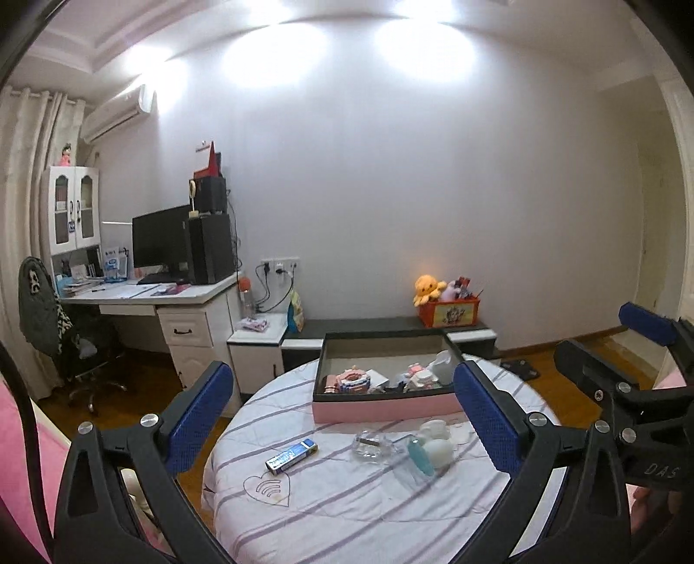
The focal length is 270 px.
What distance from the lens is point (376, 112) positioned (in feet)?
4.319

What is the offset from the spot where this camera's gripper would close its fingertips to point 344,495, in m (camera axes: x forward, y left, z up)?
(0.114, -0.004, -0.213)

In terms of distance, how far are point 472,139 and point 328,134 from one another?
2.910 ft

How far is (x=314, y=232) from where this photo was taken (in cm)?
149.2

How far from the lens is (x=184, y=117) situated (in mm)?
1325

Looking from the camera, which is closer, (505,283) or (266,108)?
(266,108)

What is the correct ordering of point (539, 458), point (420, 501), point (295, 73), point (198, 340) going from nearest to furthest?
point (539, 458) → point (420, 501) → point (198, 340) → point (295, 73)

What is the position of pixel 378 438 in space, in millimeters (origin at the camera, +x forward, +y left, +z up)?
(336, -53, -218)

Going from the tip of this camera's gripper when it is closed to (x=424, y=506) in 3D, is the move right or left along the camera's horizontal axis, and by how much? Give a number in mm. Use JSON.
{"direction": "right", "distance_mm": 96}

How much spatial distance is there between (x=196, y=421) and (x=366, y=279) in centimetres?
149.1

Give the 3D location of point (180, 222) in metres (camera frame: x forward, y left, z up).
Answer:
(1.343, 0.951, 0.373)

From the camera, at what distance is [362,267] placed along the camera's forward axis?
5.029 feet

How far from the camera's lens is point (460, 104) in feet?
4.184

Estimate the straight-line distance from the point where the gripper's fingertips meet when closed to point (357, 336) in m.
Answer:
0.461

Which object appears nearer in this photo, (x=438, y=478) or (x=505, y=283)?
(x=438, y=478)

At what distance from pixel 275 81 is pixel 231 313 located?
143.9 centimetres

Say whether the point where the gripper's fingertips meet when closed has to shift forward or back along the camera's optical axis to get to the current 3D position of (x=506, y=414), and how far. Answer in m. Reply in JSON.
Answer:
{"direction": "back", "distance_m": 0.065}

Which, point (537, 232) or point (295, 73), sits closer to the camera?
point (295, 73)

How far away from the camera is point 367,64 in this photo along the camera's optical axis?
1236 millimetres

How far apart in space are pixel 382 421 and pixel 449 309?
111.6cm

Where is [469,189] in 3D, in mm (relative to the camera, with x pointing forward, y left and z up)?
(1404, -776, 579)

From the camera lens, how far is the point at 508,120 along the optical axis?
4.181 feet

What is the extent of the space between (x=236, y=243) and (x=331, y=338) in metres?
1.172

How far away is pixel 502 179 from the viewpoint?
137.5cm

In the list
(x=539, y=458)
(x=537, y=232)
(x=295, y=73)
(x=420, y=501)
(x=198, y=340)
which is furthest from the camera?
(x=537, y=232)

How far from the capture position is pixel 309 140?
4.489ft

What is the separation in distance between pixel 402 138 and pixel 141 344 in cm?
249.3
